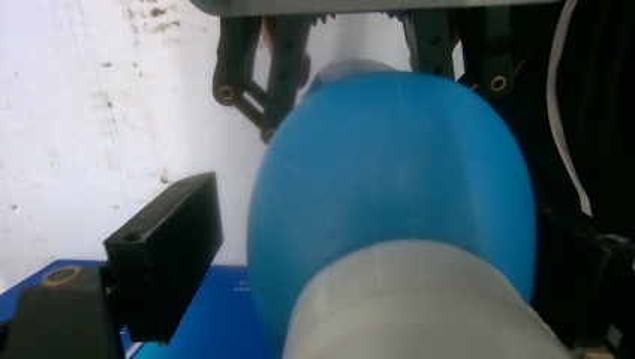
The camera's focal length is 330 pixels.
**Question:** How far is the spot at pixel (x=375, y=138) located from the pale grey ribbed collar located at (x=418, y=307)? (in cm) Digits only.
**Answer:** 3.4

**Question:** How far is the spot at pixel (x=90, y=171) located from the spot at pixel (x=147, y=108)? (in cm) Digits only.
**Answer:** 8.3

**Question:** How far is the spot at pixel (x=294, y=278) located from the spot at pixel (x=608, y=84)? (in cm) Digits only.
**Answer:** 36.3

